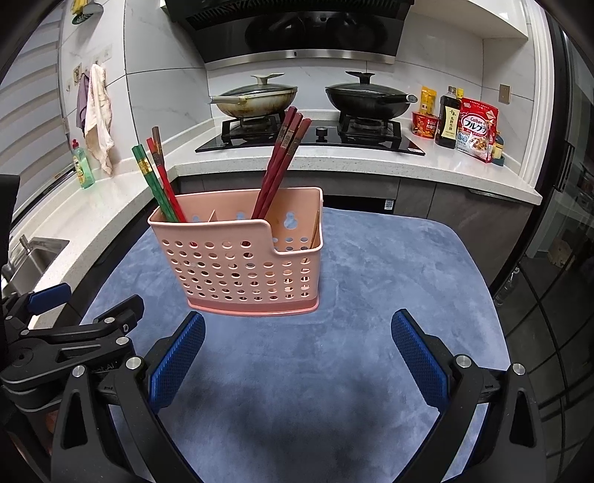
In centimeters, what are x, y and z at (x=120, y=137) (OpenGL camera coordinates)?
(-61.7, 38.8, -54.3)

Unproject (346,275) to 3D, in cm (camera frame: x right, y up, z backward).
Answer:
(7.2, -3.8, -33.8)

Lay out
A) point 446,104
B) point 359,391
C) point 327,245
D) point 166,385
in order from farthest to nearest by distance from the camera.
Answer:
point 446,104
point 327,245
point 359,391
point 166,385

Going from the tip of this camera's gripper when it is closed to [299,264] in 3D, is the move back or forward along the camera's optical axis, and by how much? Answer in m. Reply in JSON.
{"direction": "forward", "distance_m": 0.108}

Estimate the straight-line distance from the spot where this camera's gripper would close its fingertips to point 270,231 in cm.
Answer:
9.6

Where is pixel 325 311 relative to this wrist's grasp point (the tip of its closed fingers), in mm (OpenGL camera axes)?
(33, -44, -162)

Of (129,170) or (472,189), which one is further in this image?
(129,170)

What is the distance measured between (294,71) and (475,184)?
90.2 cm

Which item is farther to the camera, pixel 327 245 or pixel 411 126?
pixel 411 126

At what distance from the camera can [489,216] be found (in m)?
0.595

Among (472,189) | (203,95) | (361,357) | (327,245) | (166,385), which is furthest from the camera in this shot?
(203,95)

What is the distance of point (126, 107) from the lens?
47.2 centimetres

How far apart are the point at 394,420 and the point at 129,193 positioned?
0.722m

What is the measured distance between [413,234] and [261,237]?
0.324 m

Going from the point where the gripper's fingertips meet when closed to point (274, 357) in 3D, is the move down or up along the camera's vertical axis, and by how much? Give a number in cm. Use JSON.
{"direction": "down", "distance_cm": 8.8}

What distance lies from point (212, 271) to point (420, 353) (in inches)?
8.50

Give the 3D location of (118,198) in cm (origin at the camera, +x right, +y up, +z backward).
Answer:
(-48.3, 13.6, -46.7)

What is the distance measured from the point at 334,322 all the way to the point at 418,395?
143 millimetres

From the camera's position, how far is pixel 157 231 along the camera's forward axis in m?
0.210

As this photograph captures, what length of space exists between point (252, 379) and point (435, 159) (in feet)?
2.450

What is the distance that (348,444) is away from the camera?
16.5 cm

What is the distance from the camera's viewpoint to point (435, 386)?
64 millimetres

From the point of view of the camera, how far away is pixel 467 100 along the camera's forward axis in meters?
0.596

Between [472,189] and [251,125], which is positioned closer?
[472,189]

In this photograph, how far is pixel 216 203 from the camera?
255mm

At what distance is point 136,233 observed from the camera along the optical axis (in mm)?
481

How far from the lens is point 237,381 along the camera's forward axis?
22.1 cm
